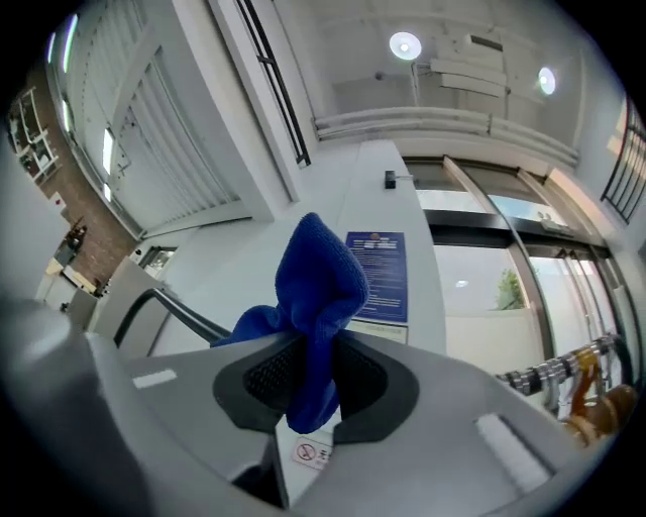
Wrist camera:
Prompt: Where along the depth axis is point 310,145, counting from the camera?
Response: 7.1 feet

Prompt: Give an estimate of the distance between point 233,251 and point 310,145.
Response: 7.0 feet

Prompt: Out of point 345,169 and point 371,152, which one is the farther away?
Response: Point 371,152

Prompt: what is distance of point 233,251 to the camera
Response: 3.5 feet

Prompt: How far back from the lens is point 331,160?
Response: 5.9 feet

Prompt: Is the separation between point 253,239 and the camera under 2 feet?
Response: No

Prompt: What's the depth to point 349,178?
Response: 4.2 feet

